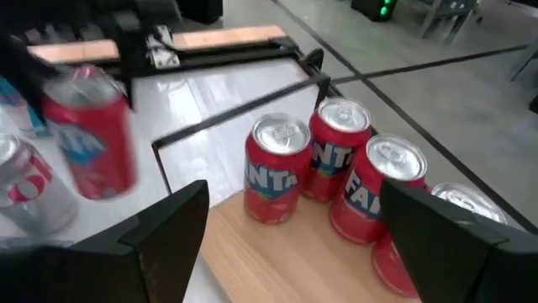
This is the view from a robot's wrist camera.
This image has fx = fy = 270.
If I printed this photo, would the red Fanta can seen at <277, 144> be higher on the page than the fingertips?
yes
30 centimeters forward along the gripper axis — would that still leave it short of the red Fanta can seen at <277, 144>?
no
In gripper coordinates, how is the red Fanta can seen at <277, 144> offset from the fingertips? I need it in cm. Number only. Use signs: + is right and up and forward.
(-0.1, -2.4, +13.7)
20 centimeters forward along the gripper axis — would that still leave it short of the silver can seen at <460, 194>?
no
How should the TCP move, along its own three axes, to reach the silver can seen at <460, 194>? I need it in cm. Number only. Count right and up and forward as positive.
(+14.6, -5.4, +9.9)
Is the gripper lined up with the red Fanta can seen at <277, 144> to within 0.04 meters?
yes
